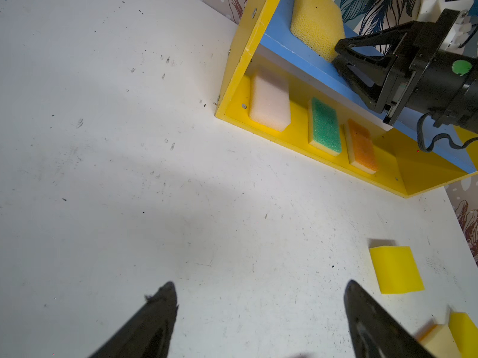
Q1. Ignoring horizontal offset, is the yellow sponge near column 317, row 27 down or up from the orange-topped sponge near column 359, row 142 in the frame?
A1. Up

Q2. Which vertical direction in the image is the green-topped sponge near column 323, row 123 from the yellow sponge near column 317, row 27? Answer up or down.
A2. Down

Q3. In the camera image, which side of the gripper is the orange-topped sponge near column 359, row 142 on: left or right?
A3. Right

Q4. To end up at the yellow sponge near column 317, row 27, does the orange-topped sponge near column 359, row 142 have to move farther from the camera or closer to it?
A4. Closer

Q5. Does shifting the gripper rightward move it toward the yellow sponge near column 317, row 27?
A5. Yes

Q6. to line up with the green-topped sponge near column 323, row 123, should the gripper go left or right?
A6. Right

